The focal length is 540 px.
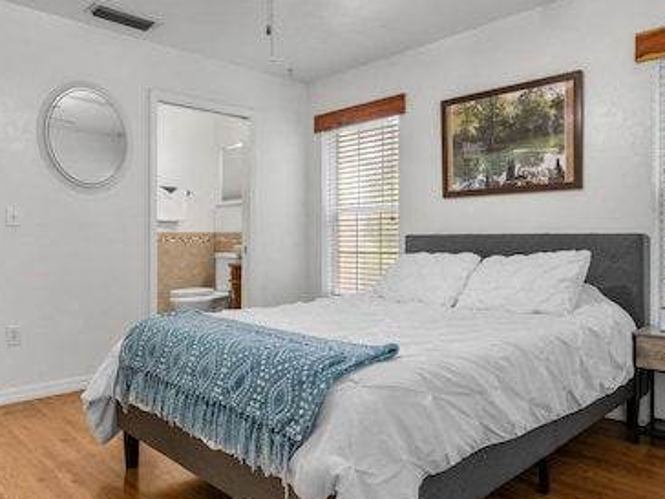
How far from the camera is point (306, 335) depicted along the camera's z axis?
2100mm

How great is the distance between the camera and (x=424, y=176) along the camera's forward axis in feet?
13.6

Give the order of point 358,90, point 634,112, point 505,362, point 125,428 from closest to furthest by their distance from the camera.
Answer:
point 505,362
point 125,428
point 634,112
point 358,90

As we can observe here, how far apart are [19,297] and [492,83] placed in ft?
11.4

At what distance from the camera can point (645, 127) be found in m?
2.93

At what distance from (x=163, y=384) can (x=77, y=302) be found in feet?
6.85

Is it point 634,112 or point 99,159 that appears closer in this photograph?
point 634,112

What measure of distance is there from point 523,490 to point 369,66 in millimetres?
3492

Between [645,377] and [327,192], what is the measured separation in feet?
10.0

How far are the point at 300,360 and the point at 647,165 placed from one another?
2408 millimetres

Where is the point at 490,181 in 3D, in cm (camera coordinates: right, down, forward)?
(111, -47, 368)

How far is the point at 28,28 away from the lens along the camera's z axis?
3.65 m

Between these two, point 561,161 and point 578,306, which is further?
point 561,161

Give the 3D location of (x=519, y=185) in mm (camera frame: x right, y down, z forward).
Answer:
(1255, -427, 3498)

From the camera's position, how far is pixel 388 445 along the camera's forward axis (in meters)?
1.44

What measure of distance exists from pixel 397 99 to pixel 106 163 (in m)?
2.24

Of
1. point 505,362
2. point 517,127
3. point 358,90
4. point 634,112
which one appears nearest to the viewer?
point 505,362

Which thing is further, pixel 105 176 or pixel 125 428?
pixel 105 176

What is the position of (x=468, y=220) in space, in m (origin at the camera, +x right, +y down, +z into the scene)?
(1.00, -0.21, 3.84)

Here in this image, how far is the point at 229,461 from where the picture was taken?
188 centimetres

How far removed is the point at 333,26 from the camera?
12.3 ft

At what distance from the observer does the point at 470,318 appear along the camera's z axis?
269 centimetres

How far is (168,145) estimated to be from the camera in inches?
256
